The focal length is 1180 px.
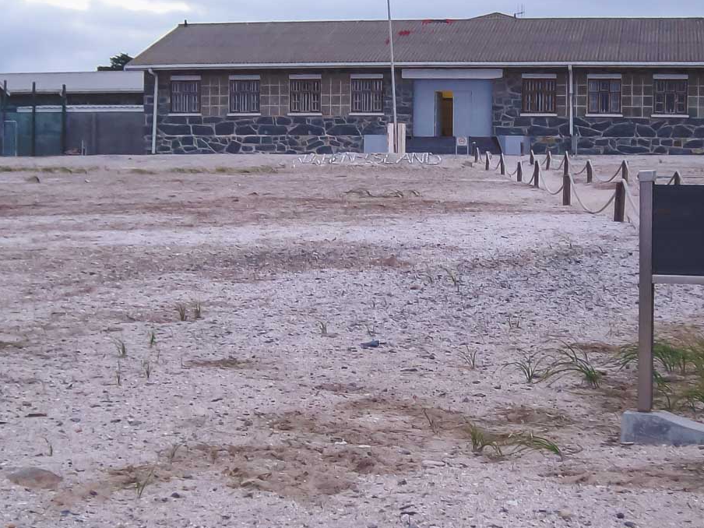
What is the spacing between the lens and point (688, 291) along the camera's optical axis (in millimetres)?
9618

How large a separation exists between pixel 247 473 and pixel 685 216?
7.64 feet

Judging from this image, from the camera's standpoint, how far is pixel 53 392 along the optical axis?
6.24m

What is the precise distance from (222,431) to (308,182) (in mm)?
15273

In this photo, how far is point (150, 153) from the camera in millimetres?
38062

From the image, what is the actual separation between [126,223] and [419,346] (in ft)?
23.0

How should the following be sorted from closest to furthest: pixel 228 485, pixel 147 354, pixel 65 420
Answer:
pixel 228 485 < pixel 65 420 < pixel 147 354

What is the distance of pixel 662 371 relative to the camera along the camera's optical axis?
6929 millimetres

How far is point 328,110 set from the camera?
3700 cm

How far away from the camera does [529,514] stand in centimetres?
454

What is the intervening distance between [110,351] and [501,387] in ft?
7.88

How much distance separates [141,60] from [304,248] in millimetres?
27594

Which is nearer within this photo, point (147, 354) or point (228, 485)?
point (228, 485)

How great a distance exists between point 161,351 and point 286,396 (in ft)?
4.02

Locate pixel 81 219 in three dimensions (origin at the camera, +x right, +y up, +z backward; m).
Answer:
(-3.22, 0.53, -14.33)

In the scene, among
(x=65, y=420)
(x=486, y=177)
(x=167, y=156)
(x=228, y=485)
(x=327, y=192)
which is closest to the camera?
(x=228, y=485)

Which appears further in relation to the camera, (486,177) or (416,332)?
(486,177)

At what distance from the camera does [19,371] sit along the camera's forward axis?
669 centimetres

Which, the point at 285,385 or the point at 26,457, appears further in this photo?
the point at 285,385

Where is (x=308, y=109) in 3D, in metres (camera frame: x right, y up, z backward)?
(-1.33, 4.80, -37.13)

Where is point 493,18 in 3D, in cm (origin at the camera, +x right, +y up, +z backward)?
(478, 829, -4006)

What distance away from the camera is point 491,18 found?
1577 inches

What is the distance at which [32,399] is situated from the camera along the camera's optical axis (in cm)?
612
